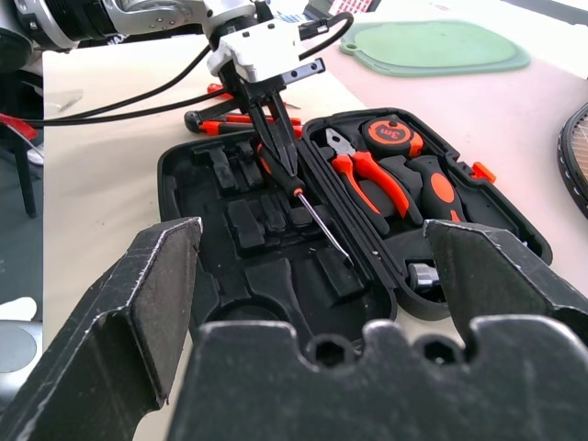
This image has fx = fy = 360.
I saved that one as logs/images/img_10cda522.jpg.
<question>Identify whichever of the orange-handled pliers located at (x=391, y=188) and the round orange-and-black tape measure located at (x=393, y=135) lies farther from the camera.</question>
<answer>The round orange-and-black tape measure</answer>
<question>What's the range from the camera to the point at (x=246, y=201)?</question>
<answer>0.314 m</answer>
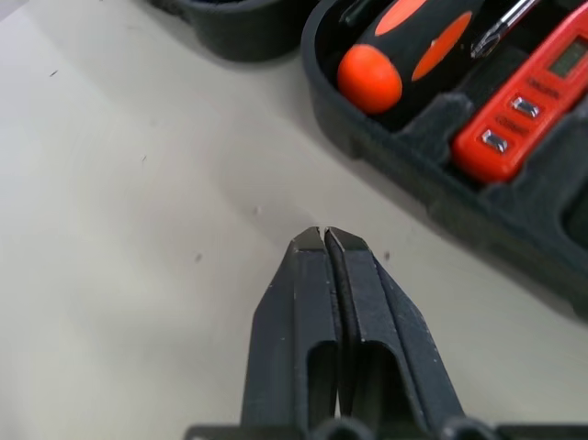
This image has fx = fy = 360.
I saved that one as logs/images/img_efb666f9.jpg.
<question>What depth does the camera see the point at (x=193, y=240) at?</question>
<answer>0.116 m</answer>
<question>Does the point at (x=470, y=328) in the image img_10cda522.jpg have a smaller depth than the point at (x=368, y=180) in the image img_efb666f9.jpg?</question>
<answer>Yes</answer>
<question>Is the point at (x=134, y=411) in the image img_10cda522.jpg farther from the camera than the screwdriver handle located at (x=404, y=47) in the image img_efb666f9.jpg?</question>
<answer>No</answer>
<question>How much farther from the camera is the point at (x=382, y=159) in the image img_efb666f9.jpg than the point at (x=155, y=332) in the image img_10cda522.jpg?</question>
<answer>0.039 m</answer>
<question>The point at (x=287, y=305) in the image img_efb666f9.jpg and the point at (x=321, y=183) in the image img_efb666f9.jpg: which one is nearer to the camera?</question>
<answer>The point at (x=287, y=305) in the image img_efb666f9.jpg</answer>
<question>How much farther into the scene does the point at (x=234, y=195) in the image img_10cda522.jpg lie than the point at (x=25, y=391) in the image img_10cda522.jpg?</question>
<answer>0.290 m</answer>
